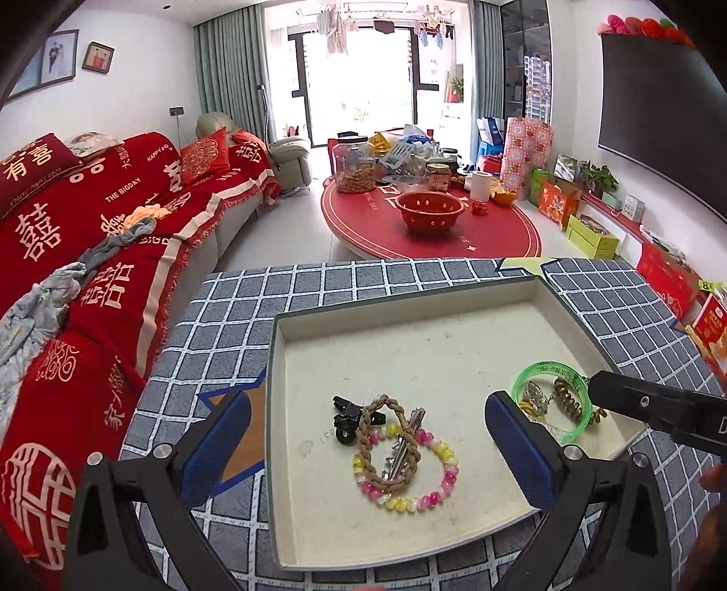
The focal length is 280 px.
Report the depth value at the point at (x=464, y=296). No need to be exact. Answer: approx. 27 centimeters
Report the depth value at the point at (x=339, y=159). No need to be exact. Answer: approx. 110 centimeters
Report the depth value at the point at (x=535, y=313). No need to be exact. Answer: approx. 28 centimeters
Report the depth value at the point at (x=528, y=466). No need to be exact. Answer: approx. 7 centimeters
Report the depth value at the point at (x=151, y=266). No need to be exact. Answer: approx. 72 centimeters
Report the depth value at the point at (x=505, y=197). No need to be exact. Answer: approx. 83 centimeters
